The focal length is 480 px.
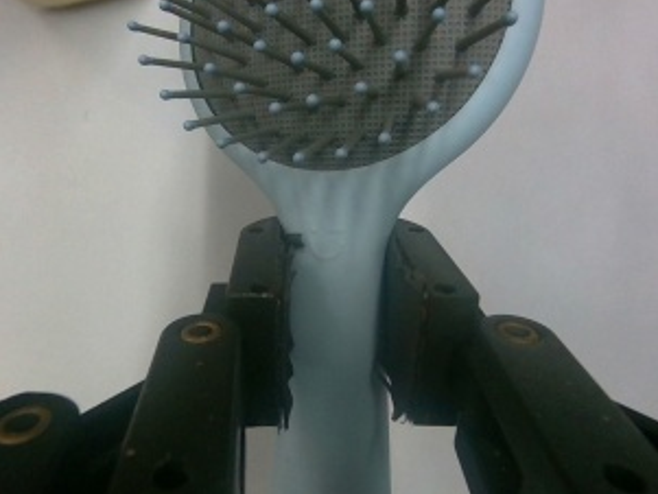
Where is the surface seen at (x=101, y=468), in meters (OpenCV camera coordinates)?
(-0.030, 0.030, 0.061)

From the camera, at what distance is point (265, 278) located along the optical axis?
0.079 meters

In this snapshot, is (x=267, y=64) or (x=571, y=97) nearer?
(x=267, y=64)

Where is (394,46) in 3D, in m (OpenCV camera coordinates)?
(0.011, -0.034, 0.081)

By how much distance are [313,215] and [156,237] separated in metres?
0.135

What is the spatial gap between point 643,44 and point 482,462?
0.571 ft

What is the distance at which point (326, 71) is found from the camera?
8.3cm

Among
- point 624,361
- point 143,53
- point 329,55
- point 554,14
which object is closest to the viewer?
point 329,55

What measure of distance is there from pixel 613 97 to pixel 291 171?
144mm

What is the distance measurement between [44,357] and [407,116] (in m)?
0.200

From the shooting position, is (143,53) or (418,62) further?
(143,53)

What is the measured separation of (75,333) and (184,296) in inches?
2.20

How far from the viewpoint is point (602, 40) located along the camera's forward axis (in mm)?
180

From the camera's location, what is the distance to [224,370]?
63mm

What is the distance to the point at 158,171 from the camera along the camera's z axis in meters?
0.207

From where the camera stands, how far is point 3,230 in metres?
0.219

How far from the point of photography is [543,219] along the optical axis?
0.572 feet

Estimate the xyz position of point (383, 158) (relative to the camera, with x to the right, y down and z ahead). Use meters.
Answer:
(0.009, -0.016, 0.085)

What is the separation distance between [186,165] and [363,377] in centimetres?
14.5

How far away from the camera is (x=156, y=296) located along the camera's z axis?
19.8 cm

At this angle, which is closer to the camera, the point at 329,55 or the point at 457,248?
the point at 329,55

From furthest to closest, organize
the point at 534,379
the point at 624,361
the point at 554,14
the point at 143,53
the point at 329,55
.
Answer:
the point at 143,53 > the point at 554,14 > the point at 624,361 > the point at 329,55 > the point at 534,379

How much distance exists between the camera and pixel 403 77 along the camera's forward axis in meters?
0.081
